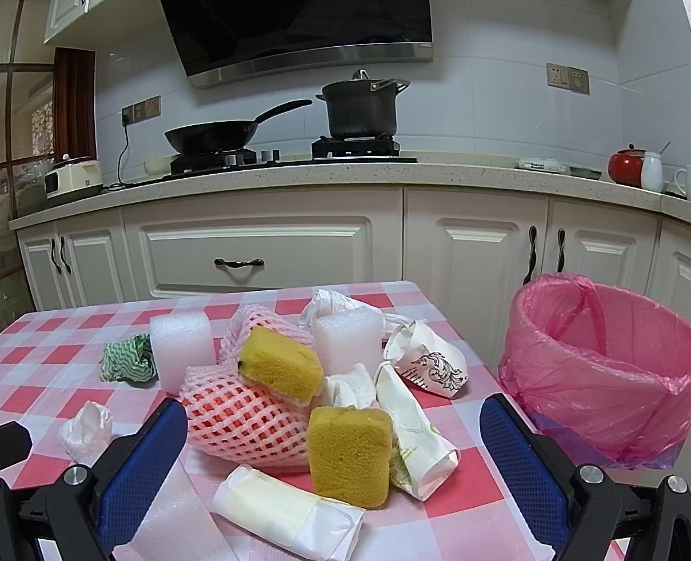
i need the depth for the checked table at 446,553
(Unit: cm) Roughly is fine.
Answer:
16 centimeters
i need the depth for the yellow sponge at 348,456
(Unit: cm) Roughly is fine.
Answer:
19 centimeters
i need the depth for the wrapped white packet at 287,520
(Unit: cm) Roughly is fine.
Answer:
16 centimeters
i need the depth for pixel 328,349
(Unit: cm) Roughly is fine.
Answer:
28 centimeters
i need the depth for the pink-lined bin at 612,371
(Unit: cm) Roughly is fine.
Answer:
20 centimeters
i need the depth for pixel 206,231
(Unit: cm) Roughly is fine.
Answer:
79 centimeters
